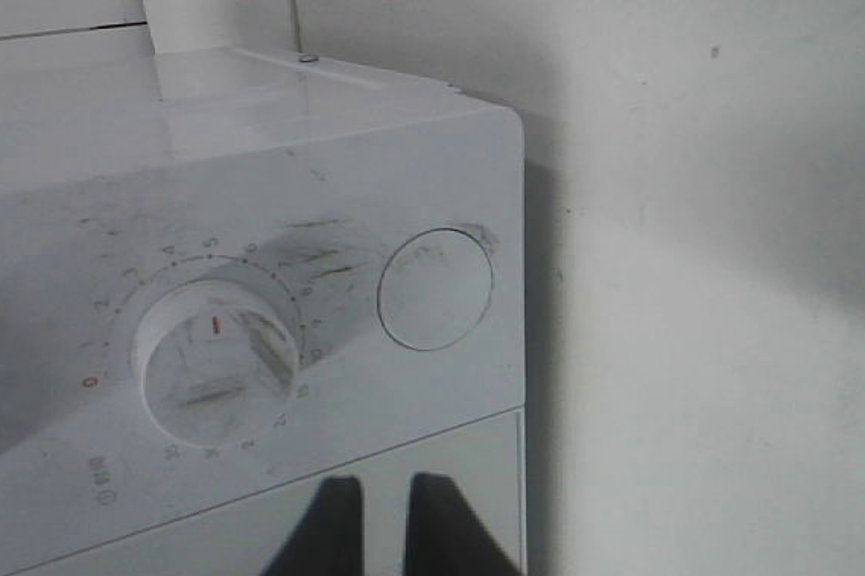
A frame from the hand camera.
teleop here, will the knob seen at [215, 353] fit between the pads at 8cm open? Return JSON.
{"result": true}

Please tell me the depth of the knob seen at [215, 353] as seen from the camera. (in centimetres) Return JSON.
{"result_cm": 17.2}

How far off is the small round button seen at [437, 280] from whoever took this picture? (in centimetres) Return JSON.
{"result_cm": 20.7}

